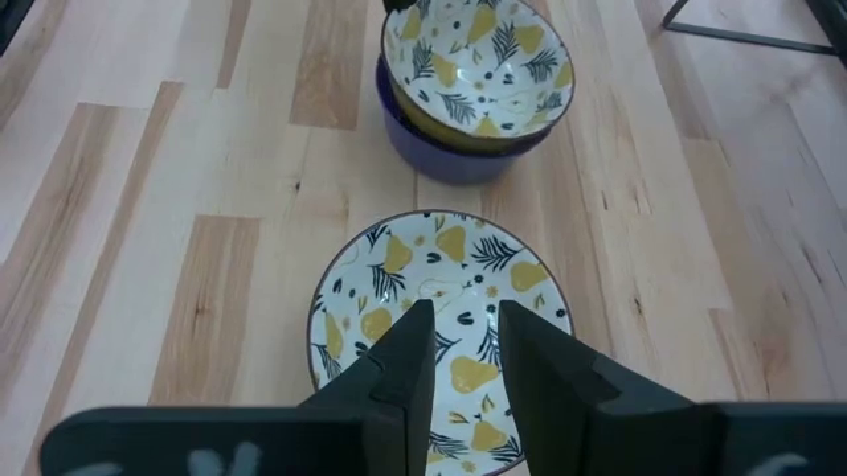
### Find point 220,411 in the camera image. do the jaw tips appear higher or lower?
higher

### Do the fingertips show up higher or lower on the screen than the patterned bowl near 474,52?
lower

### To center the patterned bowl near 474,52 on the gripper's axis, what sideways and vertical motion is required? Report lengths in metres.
0.023 metres to the right, then 0.073 metres up

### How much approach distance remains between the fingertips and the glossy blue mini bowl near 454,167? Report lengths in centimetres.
17.6 centimetres

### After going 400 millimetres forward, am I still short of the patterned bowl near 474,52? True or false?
false

